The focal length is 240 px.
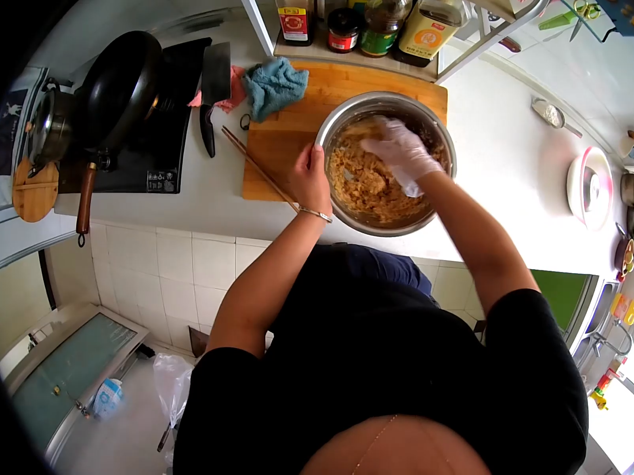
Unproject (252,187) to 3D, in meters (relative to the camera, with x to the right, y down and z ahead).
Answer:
(-0.138, -0.107, 0.502)

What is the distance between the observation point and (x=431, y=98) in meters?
0.436

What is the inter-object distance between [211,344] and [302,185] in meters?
0.264

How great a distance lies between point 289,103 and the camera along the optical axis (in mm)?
450

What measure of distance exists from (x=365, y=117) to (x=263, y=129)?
213mm

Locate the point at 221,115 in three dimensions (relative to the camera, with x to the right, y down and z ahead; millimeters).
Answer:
(-226, -277, 477)

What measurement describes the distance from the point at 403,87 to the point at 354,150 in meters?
0.193

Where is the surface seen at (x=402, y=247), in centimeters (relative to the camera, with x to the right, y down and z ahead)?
(20.0, 2.4, 54.5)

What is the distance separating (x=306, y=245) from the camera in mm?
366

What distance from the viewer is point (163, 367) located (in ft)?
2.923

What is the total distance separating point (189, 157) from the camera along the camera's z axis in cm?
51.9

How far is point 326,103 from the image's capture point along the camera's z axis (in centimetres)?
46.1

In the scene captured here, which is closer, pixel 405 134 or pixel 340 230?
pixel 405 134

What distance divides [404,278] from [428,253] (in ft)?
0.632

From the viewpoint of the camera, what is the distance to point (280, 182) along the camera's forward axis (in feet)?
1.621

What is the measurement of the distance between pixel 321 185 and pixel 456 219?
19.9cm

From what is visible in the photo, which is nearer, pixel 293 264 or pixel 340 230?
pixel 293 264

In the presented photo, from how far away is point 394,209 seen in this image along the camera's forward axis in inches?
18.04

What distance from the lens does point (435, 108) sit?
17.41 inches

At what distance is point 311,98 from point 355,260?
34.8cm
